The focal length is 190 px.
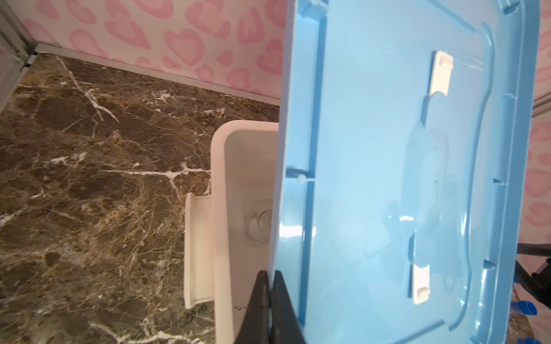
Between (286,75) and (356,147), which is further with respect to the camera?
(356,147)

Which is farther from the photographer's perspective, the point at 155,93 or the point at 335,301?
the point at 155,93

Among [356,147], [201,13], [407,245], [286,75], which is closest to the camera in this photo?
[286,75]

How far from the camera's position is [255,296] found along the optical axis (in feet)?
0.25

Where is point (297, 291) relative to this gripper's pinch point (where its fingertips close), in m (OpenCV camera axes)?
(0.017, 0.013, 0.016)

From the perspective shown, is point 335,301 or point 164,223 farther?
point 164,223

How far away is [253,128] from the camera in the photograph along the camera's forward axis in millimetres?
215

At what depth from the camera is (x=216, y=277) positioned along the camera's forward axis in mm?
157

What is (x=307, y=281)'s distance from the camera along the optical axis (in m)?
0.11

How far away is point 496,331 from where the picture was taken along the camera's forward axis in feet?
0.55

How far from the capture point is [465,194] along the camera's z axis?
161 mm

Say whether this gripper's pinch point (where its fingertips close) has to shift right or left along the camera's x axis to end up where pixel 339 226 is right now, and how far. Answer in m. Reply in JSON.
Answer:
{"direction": "right", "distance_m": 0.044}

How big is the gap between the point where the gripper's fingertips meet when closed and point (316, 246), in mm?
36

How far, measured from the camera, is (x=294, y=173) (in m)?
0.10

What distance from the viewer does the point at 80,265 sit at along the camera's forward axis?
263mm

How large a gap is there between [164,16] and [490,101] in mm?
457

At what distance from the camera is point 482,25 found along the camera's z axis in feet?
0.52

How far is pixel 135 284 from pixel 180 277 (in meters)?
0.06

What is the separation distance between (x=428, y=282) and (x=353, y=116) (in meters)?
0.14

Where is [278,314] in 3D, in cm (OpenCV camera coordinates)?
(0.4, 4.6, 6.6)

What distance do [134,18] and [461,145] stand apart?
1.619 feet

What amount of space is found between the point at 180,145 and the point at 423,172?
1.193ft

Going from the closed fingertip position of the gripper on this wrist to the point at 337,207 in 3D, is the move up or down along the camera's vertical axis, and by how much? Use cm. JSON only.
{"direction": "up", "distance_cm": 3.1}

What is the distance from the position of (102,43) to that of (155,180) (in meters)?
0.29

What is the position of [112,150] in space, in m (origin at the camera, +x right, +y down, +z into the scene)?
(-0.265, -0.034, 0.329)

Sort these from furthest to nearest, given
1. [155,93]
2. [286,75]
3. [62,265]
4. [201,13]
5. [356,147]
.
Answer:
[155,93] → [201,13] → [62,265] → [356,147] → [286,75]

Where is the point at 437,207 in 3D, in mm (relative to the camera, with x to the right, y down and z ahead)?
(131, 26, 149)
